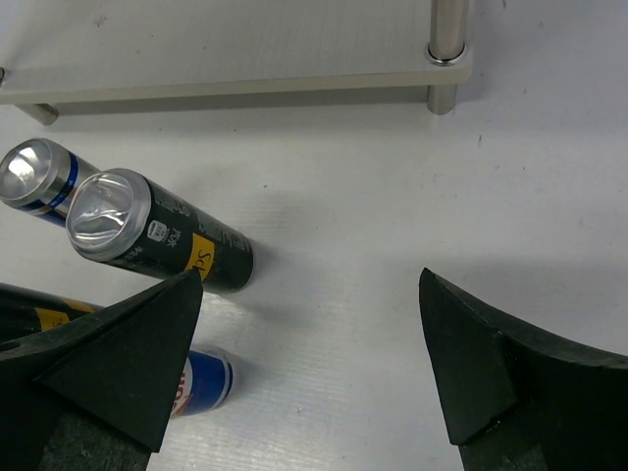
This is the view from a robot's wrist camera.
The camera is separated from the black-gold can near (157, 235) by 0.219 metres.
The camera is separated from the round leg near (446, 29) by 0.262 metres.
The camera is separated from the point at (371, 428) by 0.277 metres.
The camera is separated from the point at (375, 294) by 0.307 metres.
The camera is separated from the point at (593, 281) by 0.273 metres.
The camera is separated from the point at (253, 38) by 0.342 metres.
